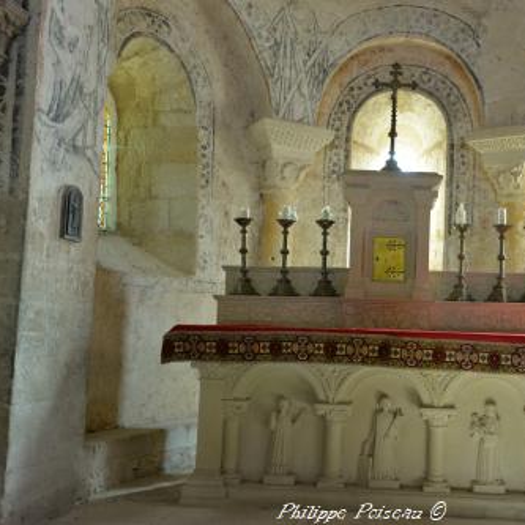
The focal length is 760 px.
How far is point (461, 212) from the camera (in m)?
6.449
